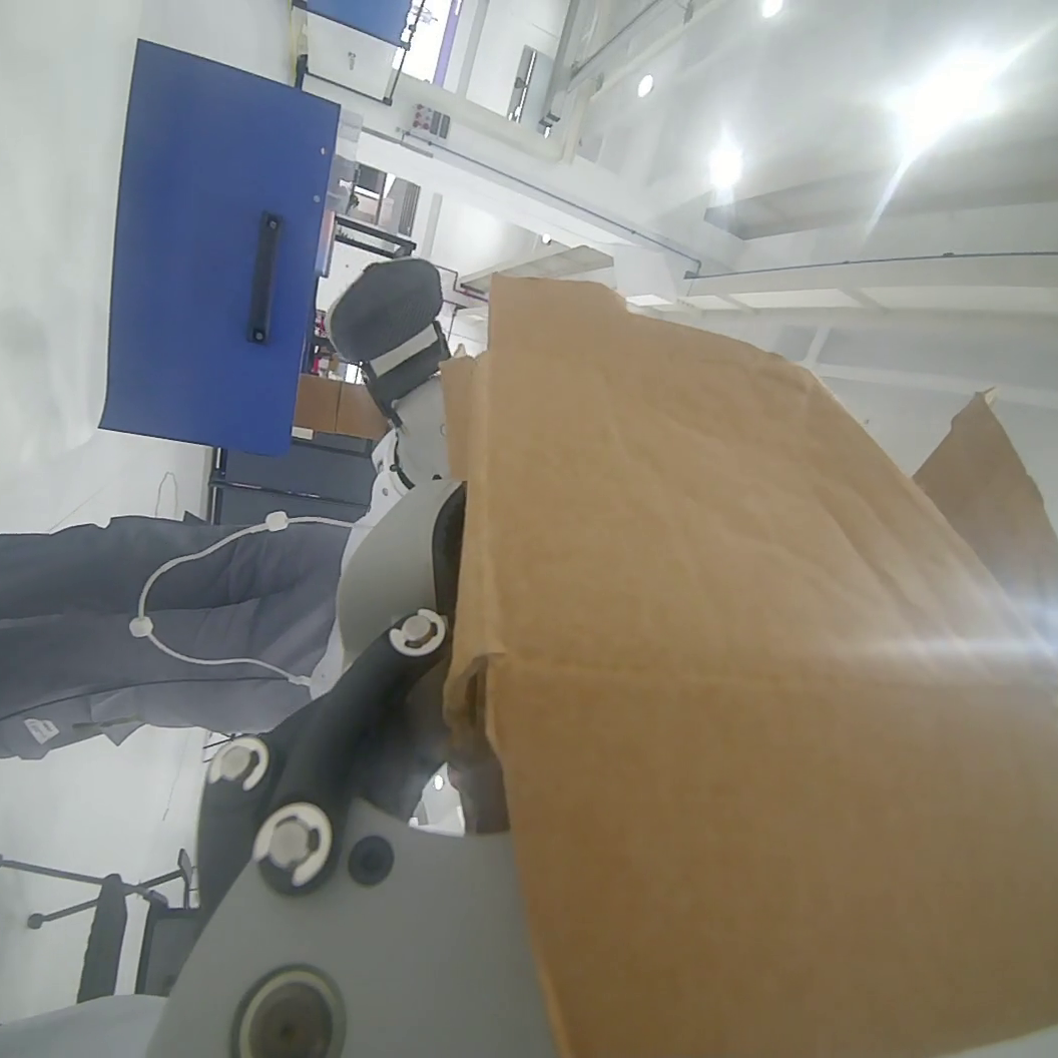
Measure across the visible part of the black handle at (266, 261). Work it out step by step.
True size ~ 13.9 cm
Edges: (256, 343), (272, 214)
Apparent size = sqrt((272 - 256)**2 + (343 - 214)**2) = 130 px
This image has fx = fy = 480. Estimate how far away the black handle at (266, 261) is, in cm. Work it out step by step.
Distance = focal length * true size / apparent size = 480 * 13.9 / 130 = 51.3 cm
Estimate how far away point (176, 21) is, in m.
1.95
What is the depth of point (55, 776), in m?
1.86
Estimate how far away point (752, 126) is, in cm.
429.4
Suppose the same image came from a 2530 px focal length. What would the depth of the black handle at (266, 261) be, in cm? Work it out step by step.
Distance = focal length * true size / apparent size = 2530 * 13.9 / 130 = 270.5 cm
